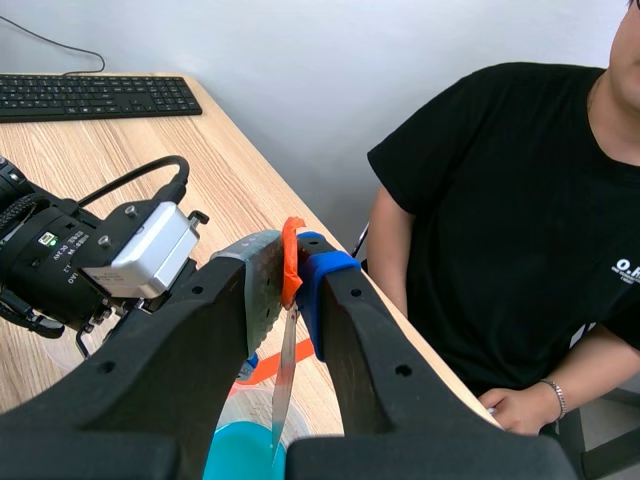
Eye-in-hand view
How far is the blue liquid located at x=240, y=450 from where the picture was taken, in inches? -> 13
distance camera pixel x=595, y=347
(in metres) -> 0.66
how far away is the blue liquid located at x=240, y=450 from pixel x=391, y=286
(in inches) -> 17
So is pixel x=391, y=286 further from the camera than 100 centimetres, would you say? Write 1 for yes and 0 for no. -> 0
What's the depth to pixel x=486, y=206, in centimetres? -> 62
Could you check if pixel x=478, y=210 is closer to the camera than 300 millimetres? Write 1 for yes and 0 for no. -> 0
